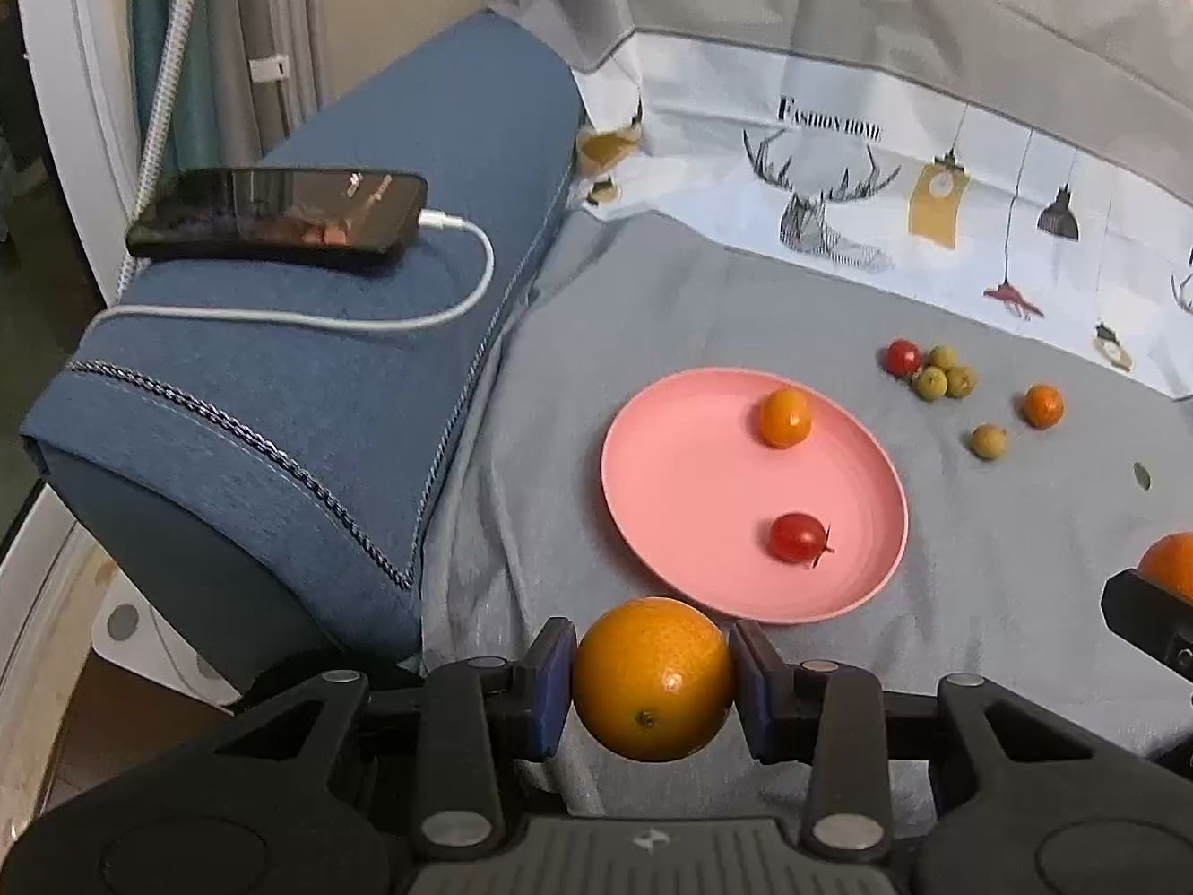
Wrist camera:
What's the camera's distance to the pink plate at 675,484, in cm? 41.7 cm
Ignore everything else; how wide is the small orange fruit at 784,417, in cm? 3.8 cm
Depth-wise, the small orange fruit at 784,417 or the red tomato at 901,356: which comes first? the small orange fruit
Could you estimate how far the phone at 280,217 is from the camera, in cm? 27.5 cm
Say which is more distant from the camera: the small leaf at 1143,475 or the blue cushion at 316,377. the small leaf
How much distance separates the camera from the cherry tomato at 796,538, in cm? 38.4 cm
